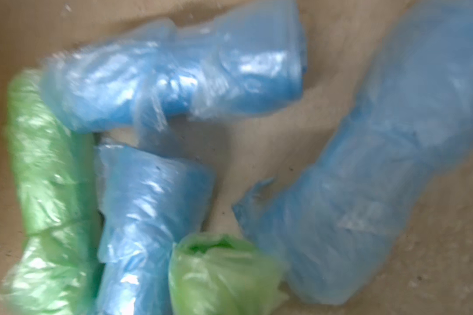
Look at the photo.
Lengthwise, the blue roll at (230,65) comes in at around 10.4 cm.
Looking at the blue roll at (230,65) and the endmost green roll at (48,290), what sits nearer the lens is the blue roll.
